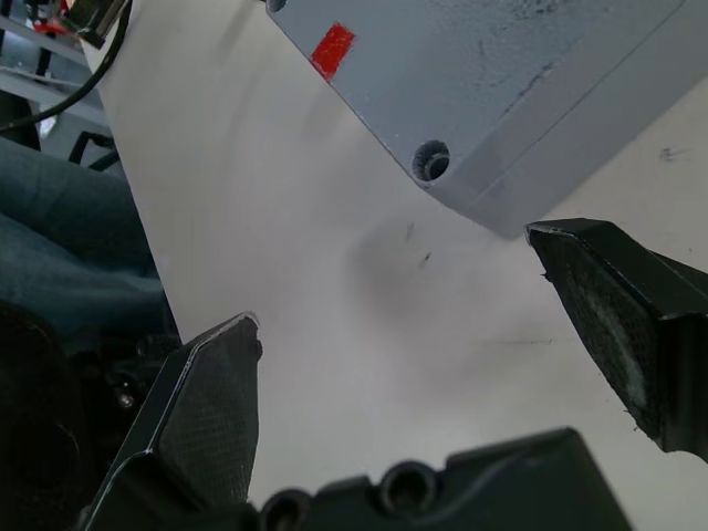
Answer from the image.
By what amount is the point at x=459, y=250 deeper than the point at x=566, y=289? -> 4.8 centimeters.
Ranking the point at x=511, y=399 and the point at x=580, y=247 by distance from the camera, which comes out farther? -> The point at x=511, y=399.
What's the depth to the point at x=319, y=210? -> 16.3 centimeters.
